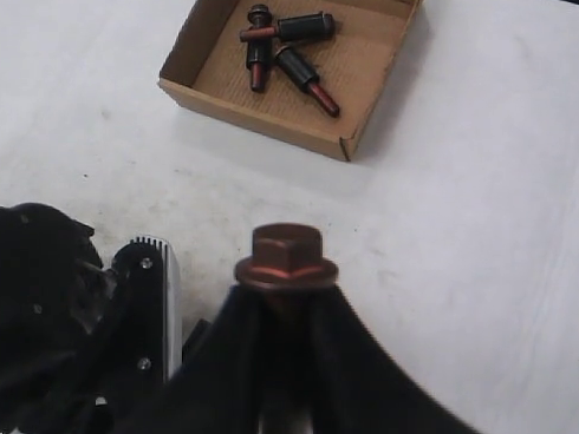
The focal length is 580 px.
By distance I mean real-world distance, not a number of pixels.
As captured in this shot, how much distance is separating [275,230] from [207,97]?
317 mm

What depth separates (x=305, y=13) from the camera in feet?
1.52

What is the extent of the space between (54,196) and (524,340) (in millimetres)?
354

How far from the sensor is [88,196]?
45.5 centimetres

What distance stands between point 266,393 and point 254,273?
2.2 centimetres

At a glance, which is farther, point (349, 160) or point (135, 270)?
point (349, 160)

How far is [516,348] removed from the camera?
35.8cm

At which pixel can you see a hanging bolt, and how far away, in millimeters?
(285, 258), 110 millimeters

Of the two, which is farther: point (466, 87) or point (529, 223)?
point (466, 87)

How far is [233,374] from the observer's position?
0.08 m

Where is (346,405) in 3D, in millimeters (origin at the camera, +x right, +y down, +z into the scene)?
(7, 24, 78)

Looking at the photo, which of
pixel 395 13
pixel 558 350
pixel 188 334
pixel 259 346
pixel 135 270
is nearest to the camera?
pixel 259 346

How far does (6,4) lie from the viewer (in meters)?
0.54

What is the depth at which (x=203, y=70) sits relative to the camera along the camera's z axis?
0.47 metres

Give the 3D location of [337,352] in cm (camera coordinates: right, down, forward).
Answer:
(0.7, 2.1, 9.1)

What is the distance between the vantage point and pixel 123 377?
0.26m

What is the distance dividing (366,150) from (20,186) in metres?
0.28

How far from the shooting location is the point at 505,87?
1.339ft
